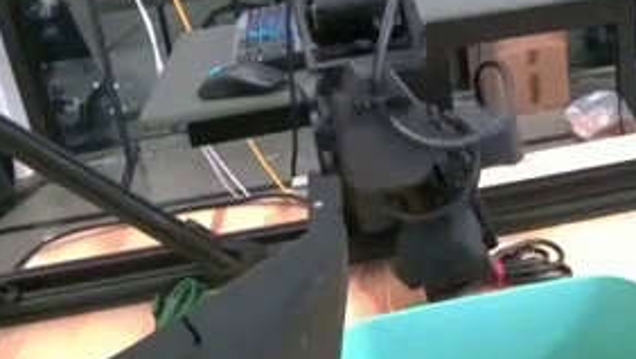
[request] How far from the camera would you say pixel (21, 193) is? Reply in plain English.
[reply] Roughly 339 centimeters from the viewpoint.
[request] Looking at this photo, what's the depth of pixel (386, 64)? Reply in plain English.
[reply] It's 45 centimeters away.
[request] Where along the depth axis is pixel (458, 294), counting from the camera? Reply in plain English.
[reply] Close to 54 centimeters.
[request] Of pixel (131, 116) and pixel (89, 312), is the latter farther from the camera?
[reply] No.
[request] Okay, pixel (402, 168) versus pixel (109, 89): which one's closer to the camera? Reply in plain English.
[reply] Should be pixel (402, 168).
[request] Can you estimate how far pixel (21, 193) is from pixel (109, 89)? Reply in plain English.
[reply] Somewhere around 59 centimeters.
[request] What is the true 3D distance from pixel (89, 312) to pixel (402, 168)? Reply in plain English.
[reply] About 36 centimeters, straight-line.
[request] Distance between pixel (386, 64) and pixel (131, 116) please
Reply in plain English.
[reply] That's roughly 334 centimeters.
